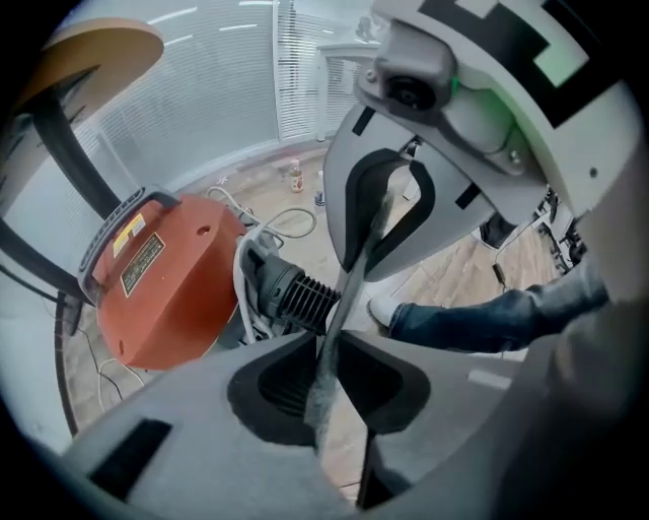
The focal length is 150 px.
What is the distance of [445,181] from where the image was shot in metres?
0.075

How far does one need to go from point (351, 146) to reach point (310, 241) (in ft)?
1.778

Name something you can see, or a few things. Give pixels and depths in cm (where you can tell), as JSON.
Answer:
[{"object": "vacuum cleaner", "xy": [163, 289]}, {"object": "black ribbed inlet", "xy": [296, 296], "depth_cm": 13.7}, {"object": "dust bag", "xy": [348, 299], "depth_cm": 10.7}]

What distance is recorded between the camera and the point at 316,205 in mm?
730

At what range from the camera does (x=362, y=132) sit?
0.088 metres

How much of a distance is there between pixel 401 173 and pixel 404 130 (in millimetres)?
1179

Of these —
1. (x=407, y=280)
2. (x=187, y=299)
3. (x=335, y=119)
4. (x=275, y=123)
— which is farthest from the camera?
(x=335, y=119)

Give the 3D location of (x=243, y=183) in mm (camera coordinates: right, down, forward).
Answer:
(-480, -430, 797)

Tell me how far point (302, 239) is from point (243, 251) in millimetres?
537

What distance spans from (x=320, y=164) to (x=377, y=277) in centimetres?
103.5

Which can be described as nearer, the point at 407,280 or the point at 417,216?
the point at 417,216

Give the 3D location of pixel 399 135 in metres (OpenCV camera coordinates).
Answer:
(0.047, -0.076, 0.076)

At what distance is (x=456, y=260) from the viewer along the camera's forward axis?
64.2 centimetres

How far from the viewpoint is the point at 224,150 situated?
82.1 cm

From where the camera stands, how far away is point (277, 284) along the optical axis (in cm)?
13.3

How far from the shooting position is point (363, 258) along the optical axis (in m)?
0.126

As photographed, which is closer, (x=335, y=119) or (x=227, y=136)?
(x=227, y=136)

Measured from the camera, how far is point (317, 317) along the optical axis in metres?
0.135
